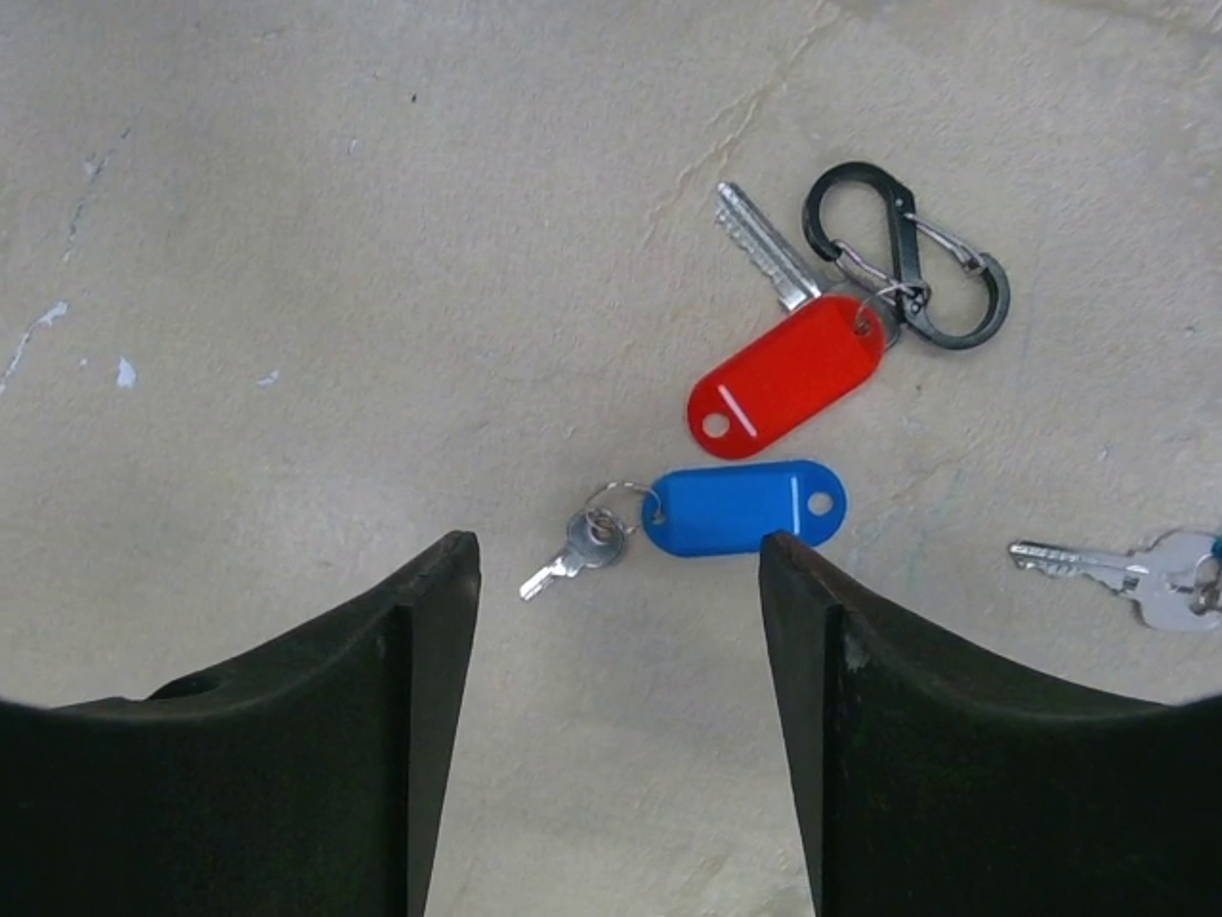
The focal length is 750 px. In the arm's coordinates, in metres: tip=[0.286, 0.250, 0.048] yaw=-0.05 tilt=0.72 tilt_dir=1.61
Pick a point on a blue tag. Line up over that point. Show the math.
Blue tag: pixel (718, 511)
Spot straight below the gripper: (631, 506)
Gap right in the image ~ 0.021 m
Gap up in the image ~ 0.000 m
Image right, in the arm's axes = (cos(yaw), sin(yaw)) = (cos(-0.05), sin(-0.05)) = (0.999, -0.050)
Image up, in the arm's axes = (-sin(yaw), cos(yaw)) = (0.050, 0.999)
Move = gap right * image right + gap up * image up = 0.021 * (0.999, -0.050) + 0.000 * (0.050, 0.999) = (0.021, -0.001) m
New position = tip + move = (0.286, 0.250) + (0.021, -0.001) = (0.307, 0.249) m
Distance to move = sqrt(0.021**2 + (-0.001)**2) = 0.021 m
Lined up before moving (within 0.02 m)? 0.021 >= 0.02, so no
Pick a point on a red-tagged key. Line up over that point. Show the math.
Red-tagged key: pixel (825, 348)
Spot straight below the gripper: (631, 506)
Gap right in the image ~ 0.044 m
Gap up in the image ~ 0.038 m
Image right, in the arm's axes = (cos(yaw), sin(yaw)) = (cos(-0.05), sin(-0.05)) = (0.999, -0.050)
Image up, in the arm's axes = (-sin(yaw), cos(yaw)) = (0.050, 0.999)
Move = gap right * image right + gap up * image up = 0.044 * (0.999, -0.050) + 0.038 * (0.050, 0.999) = (0.046, 0.036) m
New position = tip + move = (0.286, 0.250) + (0.046, 0.036) = (0.332, 0.286) m
Distance to move = sqrt(0.046**2 + 0.036**2) = 0.058 m
Lined up before moving (within 0.02 m)? 0.058 >= 0.02, so no
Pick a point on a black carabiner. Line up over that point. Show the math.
Black carabiner: pixel (905, 285)
Spot straight below the gripper: (631, 506)
Gap right in the image ~ 0.060 m
Gap up in the image ~ 0.052 m
Image right, in the arm's axes = (cos(yaw), sin(yaw)) = (cos(-0.05), sin(-0.05)) = (0.999, -0.050)
Image up, in the arm's axes = (-sin(yaw), cos(yaw)) = (0.050, 0.999)
Move = gap right * image right + gap up * image up = 0.060 * (0.999, -0.050) + 0.052 * (0.050, 0.999) = (0.063, 0.049) m
New position = tip + move = (0.286, 0.250) + (0.063, 0.049) = (0.349, 0.299) m
Distance to move = sqrt(0.063**2 + 0.049**2) = 0.080 m
Lined up before moving (within 0.02 m)? 0.080 >= 0.02, so no
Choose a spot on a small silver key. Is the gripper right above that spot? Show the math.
Small silver key: pixel (1173, 583)
Spot straight below the gripper: (631, 506)
Gap right in the image ~ 0.132 m
Gap up in the image ~ -0.018 m
Image right, in the arm's axes = (cos(yaw), sin(yaw)) = (cos(-0.05), sin(-0.05)) = (0.999, -0.050)
Image up, in the arm's axes = (-sin(yaw), cos(yaw)) = (0.050, 0.999)
Move = gap right * image right + gap up * image up = 0.132 * (0.999, -0.050) + (-0.018) * (0.050, 0.999) = (0.131, -0.025) m
New position = tip + move = (0.286, 0.250) + (0.131, -0.025) = (0.417, 0.225) m
Distance to move = sqrt(0.131**2 + (-0.025)**2) = 0.133 m
Lined up (within 0.02 m)? 0.133 >= 0.02, so no
